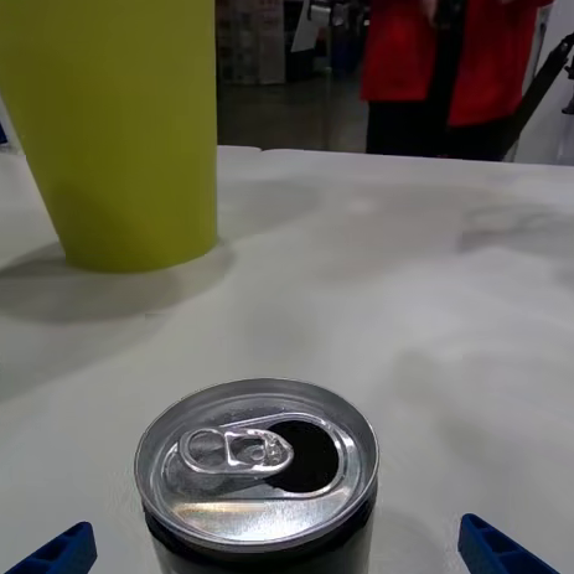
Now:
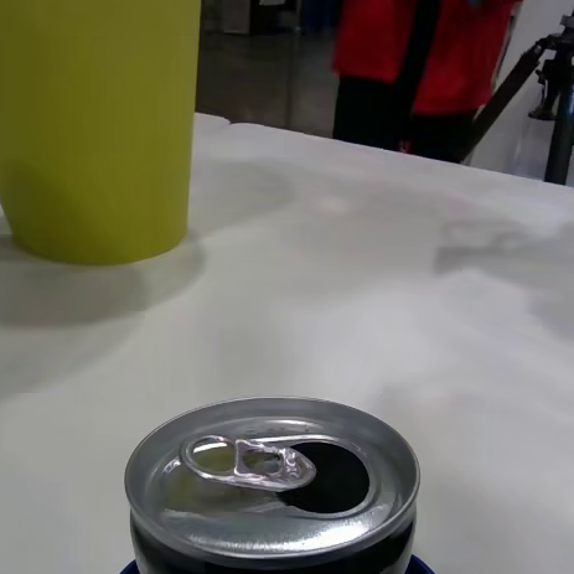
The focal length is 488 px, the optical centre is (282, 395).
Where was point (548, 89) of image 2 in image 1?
out of view
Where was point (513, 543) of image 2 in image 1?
[527, 473]
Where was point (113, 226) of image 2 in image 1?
[148, 235]
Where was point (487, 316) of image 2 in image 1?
[509, 286]
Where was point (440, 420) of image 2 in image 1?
[456, 374]
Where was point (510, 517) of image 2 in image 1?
[524, 451]
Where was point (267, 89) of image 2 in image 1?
[304, 129]
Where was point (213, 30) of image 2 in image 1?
[253, 84]
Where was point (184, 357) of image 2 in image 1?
[211, 337]
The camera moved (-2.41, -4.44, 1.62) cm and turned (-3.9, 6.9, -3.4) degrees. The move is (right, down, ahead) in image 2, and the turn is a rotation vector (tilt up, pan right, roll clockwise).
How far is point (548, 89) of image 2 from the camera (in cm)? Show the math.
In image 1: out of view, so can't triangulate
Depth ≈ 108.7 cm
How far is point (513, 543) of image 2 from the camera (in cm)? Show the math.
In image 1: (527, 473)
Lens distortion: small
Corrected for the turn = (527, 473) rotated by (3.9, -6.9, 3.4) degrees = (452, 448)
Shift in y = 448 - 543 = -95 px
Pixels from centre = 448 - 395 = 53 px
Depth = (focal length × move down - pixels from centre × move ahead) / shift = (488 × (-4.44) - 53 × 1.62) / (-95) = (-2166.72 - 85.86) / (-95) = -2252.58 / (-95) = 23.7 cm
